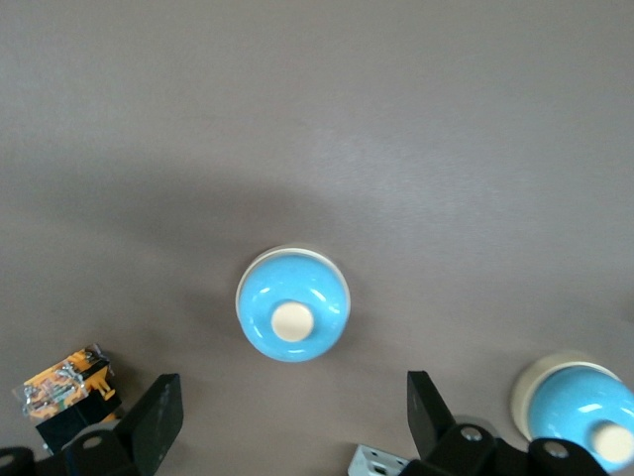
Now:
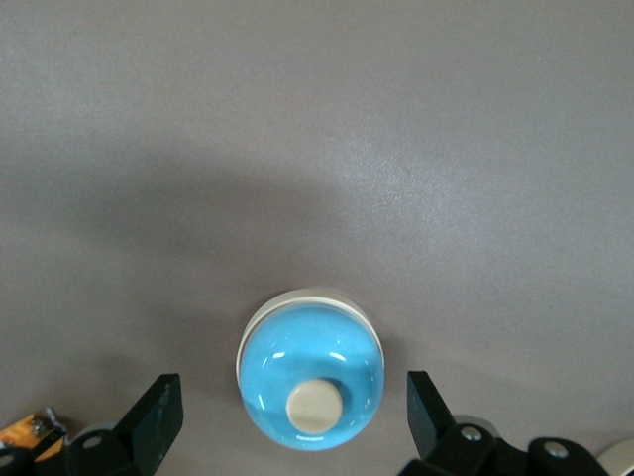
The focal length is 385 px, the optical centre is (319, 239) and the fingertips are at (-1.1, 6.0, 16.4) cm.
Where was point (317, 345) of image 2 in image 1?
[294, 282]
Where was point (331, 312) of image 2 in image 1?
[306, 258]
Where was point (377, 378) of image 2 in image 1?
[342, 306]
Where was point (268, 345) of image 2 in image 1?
[258, 284]
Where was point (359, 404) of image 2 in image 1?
[327, 322]
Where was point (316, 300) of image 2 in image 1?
[294, 250]
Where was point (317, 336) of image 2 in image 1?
[294, 275]
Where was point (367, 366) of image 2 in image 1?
[333, 297]
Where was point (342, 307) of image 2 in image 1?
[315, 256]
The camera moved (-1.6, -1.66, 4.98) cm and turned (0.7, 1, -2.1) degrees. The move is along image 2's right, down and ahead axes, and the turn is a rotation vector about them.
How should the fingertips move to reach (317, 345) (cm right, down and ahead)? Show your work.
In image 1: (294, 282)
Lens distortion: small
Corrected for the turn = (294, 282) rotated by (-0.7, -1, 2.1) degrees = (286, 286)
Disparity in y = 286 − 345 = -59 px
Pixels from centre = 286 − 239 = 47 px
Depth = (focal length × move down − pixels from centre × move ahead) / disparity = (385 × (-1.66) − 47 × 4.98) / (-59) = (-639.1 − 234.06) / (-59) = -873.16 / (-59) = 14.8 cm
Right of the camera = (x − centre x) × depth / focal length = (317 − 319) × 14.8 / 385 = -0.1 cm
Down from the camera = (y − centre y) × depth / focal length = (345 − 239) × 14.8 / 385 = 4.1 cm
From the fingertips = (right, down, depth) − fingertips = (-0.1, 4.1, 14.8) − (-1.1, 6.0, 16.4) = (1.0, -1.9, -1.6) cm
Between the fingers? no
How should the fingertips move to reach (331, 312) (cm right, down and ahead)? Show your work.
In image 1: (306, 258)
Lens distortion: small
Corrected for the turn = (306, 258) rotated by (-0.7, -1, 2.1) degrees = (298, 262)
Disparity in y = 262 − 312 = -50 px
Pixels from centre = 262 − 239 = 23 px
Depth = (focal length × move down − pixels from centre × move ahead) / disparity = (385 × (-1.66) − 23 × 4.98) / (-50) = (-639.1 − 114.54) / (-50) = -753.64 / (-50) = 15.1 cm
Right of the camera = (x − centre x) × depth / focal length = (331 − 319) × 15.1 / 385 = 0.5 cm
Down from the camera = (y − centre y) × depth / focal length = (312 − 239) × 15.1 / 385 = 2.9 cm
From the fingertips = (right, down, depth) − fingertips = (0.5, 2.9, 15.1) − (-1.1, 6.0, 16.4) = (1.6, -3.1, -1.3) cm
Between the fingers? no
